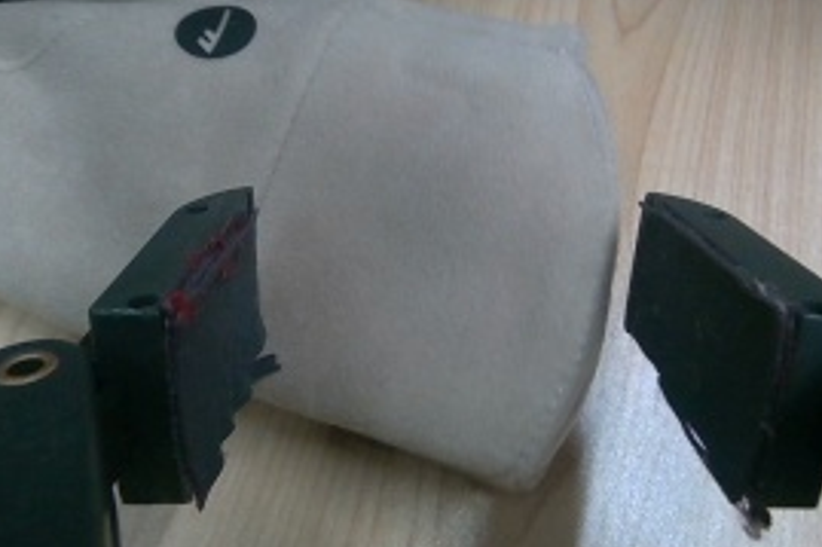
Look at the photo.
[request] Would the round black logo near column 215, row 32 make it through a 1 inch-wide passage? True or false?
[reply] True
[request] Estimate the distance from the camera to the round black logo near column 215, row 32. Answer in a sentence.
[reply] The distance between the lens and the round black logo near column 215, row 32 is 4.4 inches.
